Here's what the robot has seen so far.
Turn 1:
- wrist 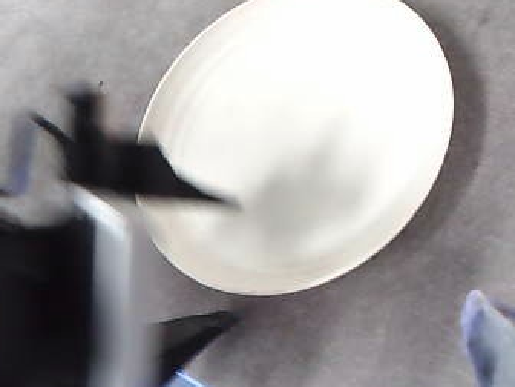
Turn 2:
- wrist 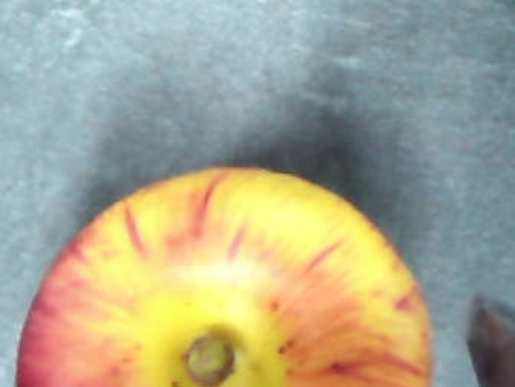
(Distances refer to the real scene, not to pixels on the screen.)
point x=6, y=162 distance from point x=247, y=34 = 6.7 centimetres
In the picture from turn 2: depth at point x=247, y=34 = 17.2 centimetres
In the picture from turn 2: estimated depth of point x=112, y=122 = 16.8 centimetres
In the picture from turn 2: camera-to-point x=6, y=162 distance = 16.6 centimetres
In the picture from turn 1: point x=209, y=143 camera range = 45.6 centimetres
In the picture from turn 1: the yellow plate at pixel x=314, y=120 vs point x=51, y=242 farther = the yellow plate at pixel x=314, y=120
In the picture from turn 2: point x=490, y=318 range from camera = 12.7 centimetres
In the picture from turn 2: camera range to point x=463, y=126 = 17.1 centimetres
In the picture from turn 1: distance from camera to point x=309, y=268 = 38.9 centimetres
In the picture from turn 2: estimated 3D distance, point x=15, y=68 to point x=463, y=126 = 11.1 centimetres
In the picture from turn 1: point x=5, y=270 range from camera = 24.1 centimetres
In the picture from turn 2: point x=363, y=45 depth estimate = 17.3 centimetres
